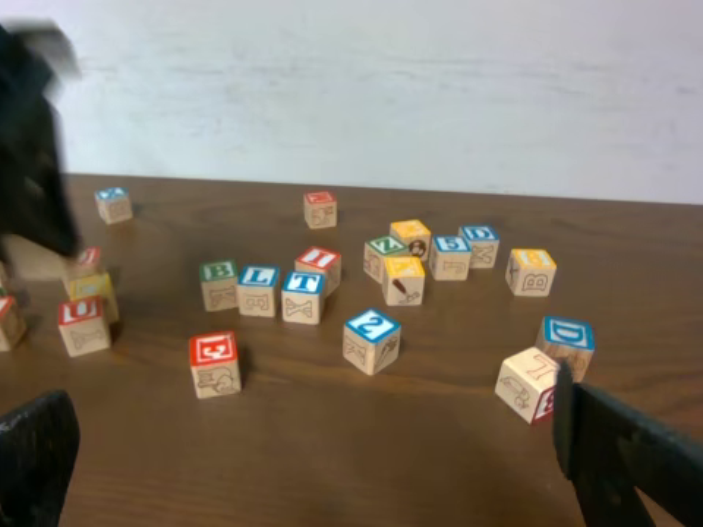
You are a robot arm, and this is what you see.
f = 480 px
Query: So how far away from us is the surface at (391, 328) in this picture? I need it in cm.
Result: 33.2
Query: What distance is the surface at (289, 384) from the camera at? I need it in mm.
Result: 325
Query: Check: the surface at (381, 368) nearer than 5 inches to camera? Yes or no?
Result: No
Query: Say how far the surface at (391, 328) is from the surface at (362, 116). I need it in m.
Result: 0.333
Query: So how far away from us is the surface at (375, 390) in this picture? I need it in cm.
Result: 32.5
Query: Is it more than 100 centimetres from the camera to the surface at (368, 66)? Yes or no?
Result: No
